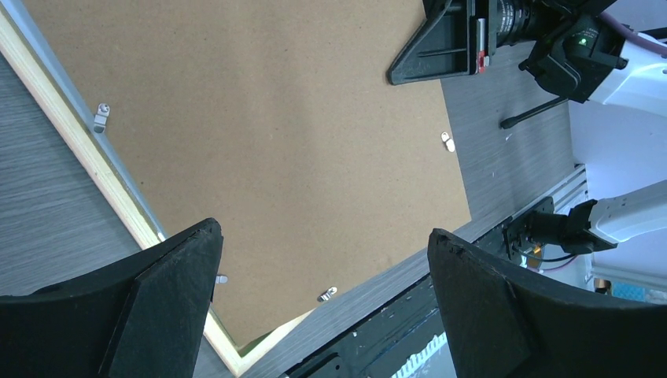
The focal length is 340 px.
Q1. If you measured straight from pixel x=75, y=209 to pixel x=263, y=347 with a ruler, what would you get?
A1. about 222 mm

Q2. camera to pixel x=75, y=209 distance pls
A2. about 279 mm

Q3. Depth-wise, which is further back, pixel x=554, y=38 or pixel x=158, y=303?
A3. pixel x=554, y=38

